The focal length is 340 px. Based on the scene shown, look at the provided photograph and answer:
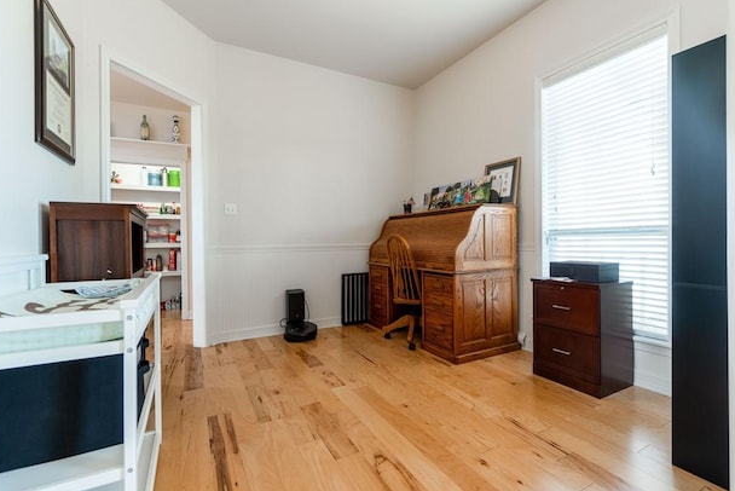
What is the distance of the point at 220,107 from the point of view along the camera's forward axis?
3.14 metres

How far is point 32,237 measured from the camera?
4.70 feet

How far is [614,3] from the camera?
7.27ft

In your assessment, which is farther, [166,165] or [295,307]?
[166,165]

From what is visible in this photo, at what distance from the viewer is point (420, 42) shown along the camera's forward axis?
317cm

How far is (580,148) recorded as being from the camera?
250 centimetres

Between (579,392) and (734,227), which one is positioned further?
(579,392)

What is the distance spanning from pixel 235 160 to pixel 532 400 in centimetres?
304

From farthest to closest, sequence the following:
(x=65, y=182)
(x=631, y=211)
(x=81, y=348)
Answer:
1. (x=631, y=211)
2. (x=65, y=182)
3. (x=81, y=348)

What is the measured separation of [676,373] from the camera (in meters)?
1.40

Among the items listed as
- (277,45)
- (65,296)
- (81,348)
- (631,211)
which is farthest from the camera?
(277,45)

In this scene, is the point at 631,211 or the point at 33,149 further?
the point at 631,211

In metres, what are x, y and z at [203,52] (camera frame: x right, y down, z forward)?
(-1.43, -1.68, 3.00)

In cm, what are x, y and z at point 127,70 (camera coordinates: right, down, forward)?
(-164, -120, 236)

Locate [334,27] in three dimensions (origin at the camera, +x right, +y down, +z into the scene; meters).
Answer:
(-0.28, -1.86, 2.93)

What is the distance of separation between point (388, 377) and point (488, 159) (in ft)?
6.97

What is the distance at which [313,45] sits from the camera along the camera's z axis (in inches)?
126

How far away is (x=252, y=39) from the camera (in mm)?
3095

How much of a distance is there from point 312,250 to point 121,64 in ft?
6.88

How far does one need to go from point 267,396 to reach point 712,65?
102 inches

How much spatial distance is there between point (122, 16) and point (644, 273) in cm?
381

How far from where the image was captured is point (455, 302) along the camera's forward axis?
2.54 metres

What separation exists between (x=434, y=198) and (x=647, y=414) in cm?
243
